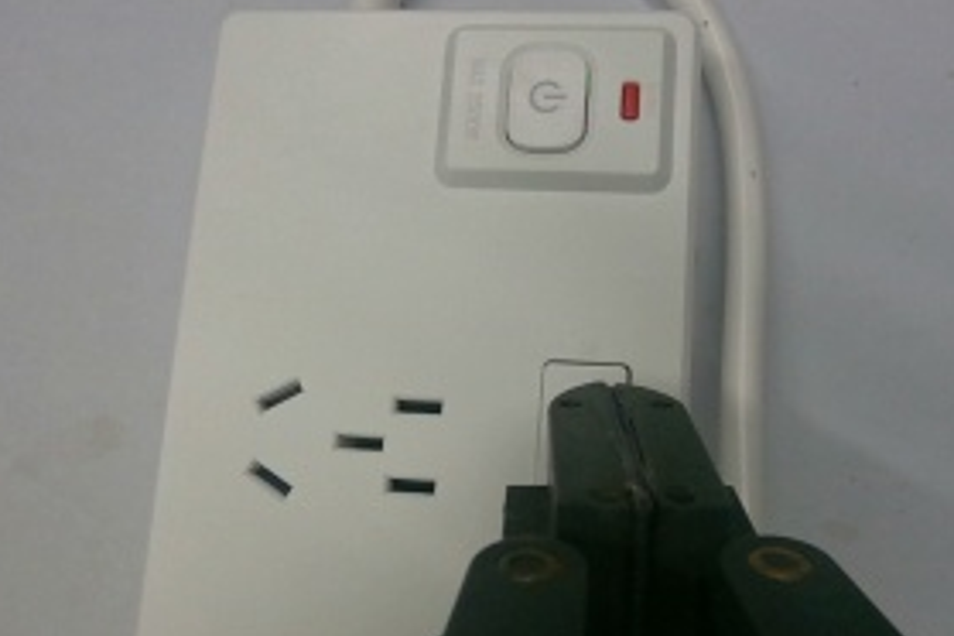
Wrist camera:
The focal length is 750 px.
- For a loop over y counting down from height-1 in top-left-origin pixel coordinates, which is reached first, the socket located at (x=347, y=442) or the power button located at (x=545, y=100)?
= the socket
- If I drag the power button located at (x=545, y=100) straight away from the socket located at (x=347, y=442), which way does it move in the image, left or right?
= right
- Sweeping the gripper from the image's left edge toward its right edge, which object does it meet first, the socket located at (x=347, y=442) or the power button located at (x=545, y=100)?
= the socket
